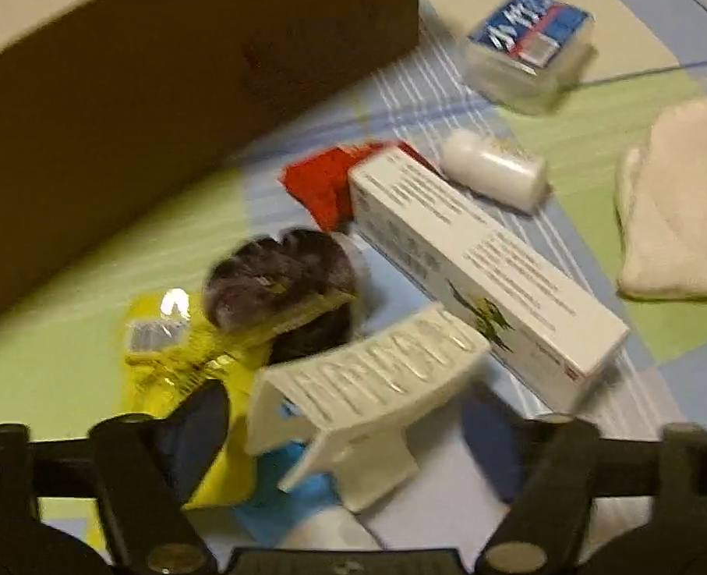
Out of the blue tube at column 282, row 505 and the open brown box at column 87, row 91, which one is the farther away?
=> The open brown box
Out of the white mitt at column 689, row 200 and the small white bottle at column 490, row 161, which one is the farther away?
=> The small white bottle
Out of the point at column 157, row 184 and the dark packet at column 282, row 278, which one is the farther away?
=> The point at column 157, row 184
Out of the point at column 164, row 516 and the point at column 420, row 498, which one is the farther away?
=> The point at column 420, row 498
Out of the red wrapper at column 317, row 181 and the white rack at column 362, row 388, which one is the farther away?
=> The red wrapper
